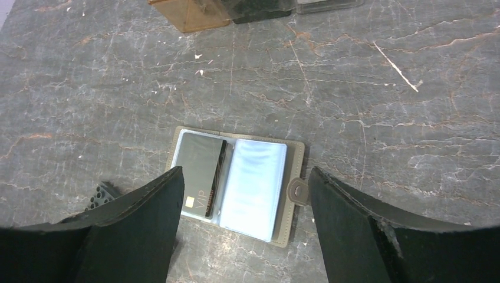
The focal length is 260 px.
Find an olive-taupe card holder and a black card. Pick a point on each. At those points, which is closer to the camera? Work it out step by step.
Olive-taupe card holder: at (292, 186), depth ≈ 23.2 cm
Black card: at (202, 150), depth ≈ 28.6 cm
Comparison: 23.2 < 28.6
Answer: olive-taupe card holder
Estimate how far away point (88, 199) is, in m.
0.349
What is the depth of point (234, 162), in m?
0.272
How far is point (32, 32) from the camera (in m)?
0.483
